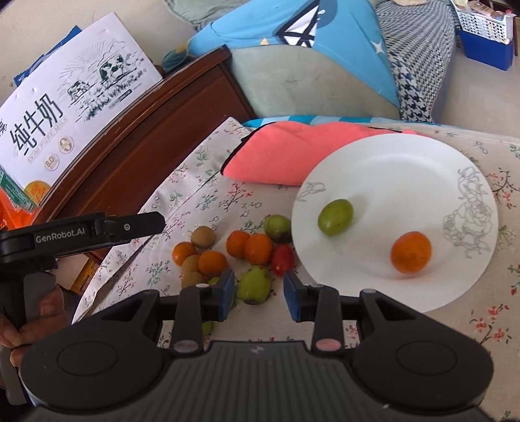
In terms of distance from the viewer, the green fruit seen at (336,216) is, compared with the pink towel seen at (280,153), closer.
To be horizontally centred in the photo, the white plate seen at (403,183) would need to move left.
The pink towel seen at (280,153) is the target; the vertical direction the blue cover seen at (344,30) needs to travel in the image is down.
